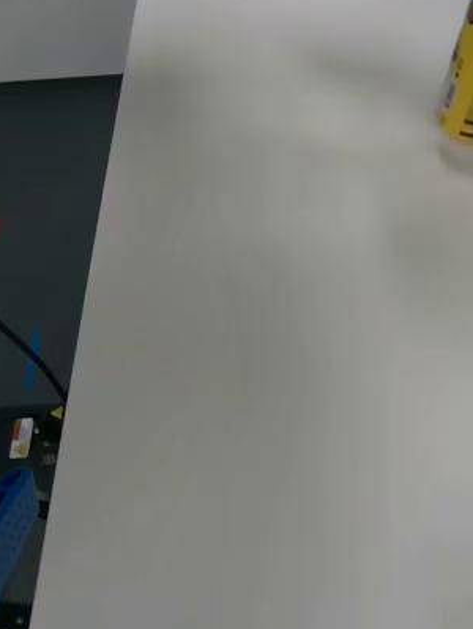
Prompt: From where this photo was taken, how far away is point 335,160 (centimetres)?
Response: Maybe 54.6 cm.

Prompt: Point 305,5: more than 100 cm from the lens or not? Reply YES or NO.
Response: NO

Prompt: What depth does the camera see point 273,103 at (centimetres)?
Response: I'd estimate 59.5 cm.

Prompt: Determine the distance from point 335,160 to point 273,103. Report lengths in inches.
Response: They're about 3.8 in apart.

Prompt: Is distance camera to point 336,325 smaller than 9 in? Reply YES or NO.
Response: NO

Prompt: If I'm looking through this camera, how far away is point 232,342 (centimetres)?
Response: I'd say 43.4 cm.

